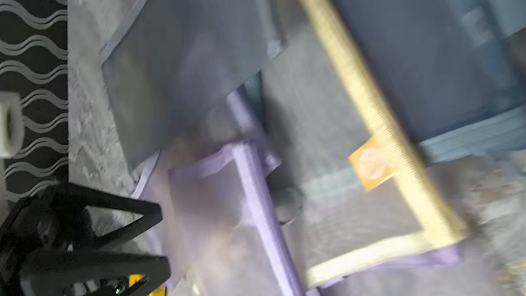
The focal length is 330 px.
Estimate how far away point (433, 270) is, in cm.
18.6
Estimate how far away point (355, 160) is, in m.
0.189
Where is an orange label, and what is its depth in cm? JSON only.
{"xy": [367, 160], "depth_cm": 18.3}
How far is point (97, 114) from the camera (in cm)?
46.9
